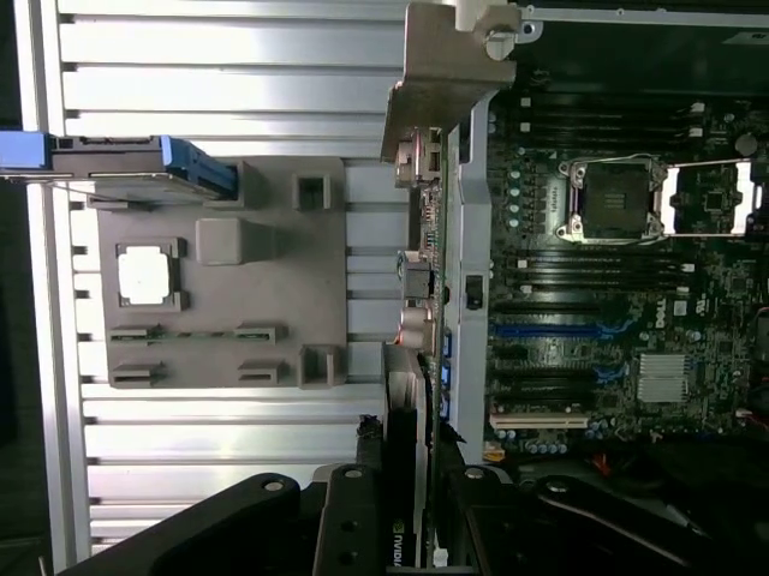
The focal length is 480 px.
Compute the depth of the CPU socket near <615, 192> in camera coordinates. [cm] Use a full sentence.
The CPU socket near <615, 192> is at a depth of 41.2cm.
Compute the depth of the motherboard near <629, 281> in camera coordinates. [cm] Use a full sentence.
The motherboard near <629, 281> is at a depth of 42.1cm.
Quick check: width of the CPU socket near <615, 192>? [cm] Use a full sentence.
The CPU socket near <615, 192> is roughly 8.2cm across.
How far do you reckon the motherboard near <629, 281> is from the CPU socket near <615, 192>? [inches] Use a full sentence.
From the motherboard near <629, 281> to the CPU socket near <615, 192> it is 3.1in.
